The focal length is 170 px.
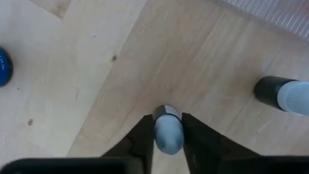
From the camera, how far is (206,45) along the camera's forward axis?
0.390ft

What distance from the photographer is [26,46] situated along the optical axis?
12.5 cm

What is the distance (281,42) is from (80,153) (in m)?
0.167

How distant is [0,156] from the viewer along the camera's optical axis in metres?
0.140

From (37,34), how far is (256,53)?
155 millimetres

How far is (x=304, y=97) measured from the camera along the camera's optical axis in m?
0.086

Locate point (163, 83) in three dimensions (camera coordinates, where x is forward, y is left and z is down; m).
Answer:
(0.124, -0.006, -0.003)

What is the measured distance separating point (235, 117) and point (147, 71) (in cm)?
7.1

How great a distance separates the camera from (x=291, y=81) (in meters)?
0.098

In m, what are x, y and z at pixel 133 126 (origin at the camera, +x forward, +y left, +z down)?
(0.130, 0.016, 0.029)

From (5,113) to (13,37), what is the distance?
60 millimetres

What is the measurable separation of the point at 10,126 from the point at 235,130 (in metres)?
0.175

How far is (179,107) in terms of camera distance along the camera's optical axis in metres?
0.127

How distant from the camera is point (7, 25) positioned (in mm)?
123

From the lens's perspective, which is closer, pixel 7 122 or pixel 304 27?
pixel 304 27

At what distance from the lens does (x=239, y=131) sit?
5.01 inches

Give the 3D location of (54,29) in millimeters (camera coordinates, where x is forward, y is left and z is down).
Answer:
(122, 72, -41)

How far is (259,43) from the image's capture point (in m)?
0.117

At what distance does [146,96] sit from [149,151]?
0.196ft
